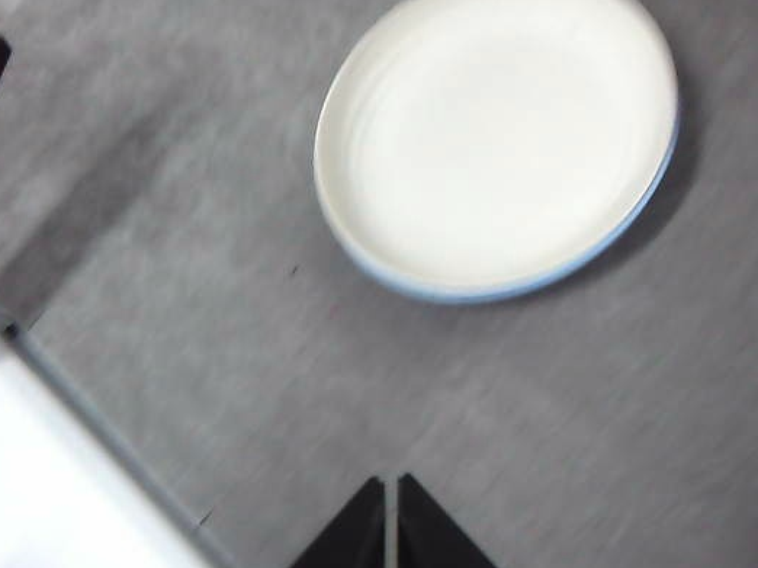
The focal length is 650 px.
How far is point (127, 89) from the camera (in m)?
0.550
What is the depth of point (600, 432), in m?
0.320
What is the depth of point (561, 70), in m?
0.396
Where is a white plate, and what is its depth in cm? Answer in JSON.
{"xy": [495, 135], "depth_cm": 39.8}
